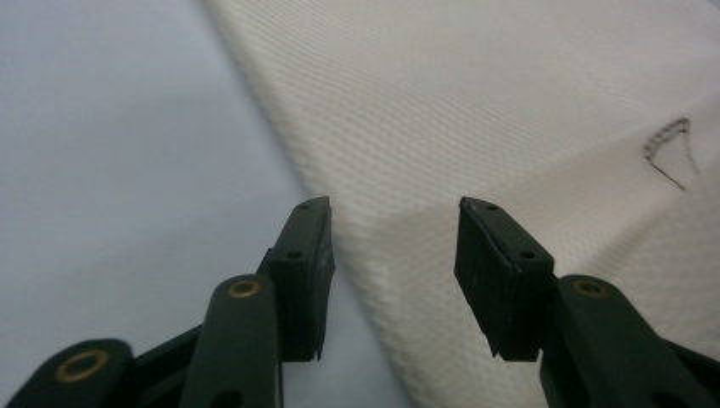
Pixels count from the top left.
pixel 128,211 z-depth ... 11.5 centimetres
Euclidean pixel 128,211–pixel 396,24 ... 16.6 centimetres
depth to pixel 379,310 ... 12.2 centimetres
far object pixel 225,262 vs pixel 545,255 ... pixel 225,262
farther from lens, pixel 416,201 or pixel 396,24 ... pixel 396,24
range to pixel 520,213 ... 17.2 centimetres
